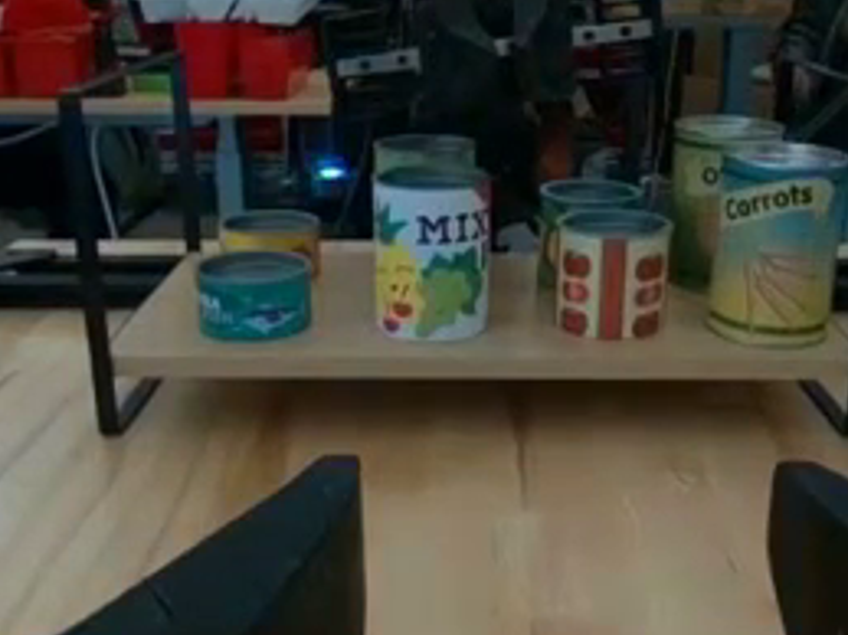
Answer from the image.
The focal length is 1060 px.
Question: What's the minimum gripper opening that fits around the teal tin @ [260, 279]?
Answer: 5.8cm

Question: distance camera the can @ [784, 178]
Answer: 54.5cm

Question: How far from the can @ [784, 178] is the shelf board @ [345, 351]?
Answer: 24.6cm

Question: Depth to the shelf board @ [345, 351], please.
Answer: 56.7cm

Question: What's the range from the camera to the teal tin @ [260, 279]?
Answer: 58.3cm

